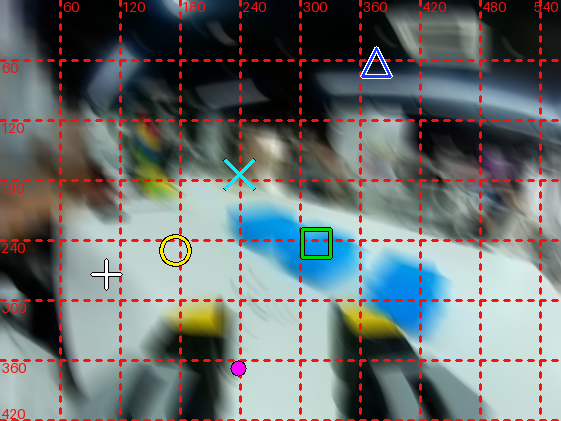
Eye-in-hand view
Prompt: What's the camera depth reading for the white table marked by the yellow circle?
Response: Approximately 453 mm

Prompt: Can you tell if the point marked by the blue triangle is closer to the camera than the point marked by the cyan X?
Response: Yes

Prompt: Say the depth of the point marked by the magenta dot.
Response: Approximately 202 mm

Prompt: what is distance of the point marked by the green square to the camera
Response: Approximately 518 mm

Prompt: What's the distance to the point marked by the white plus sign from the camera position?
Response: Approximately 301 mm

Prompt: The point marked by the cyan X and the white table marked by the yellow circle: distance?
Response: Approximately 4181 mm

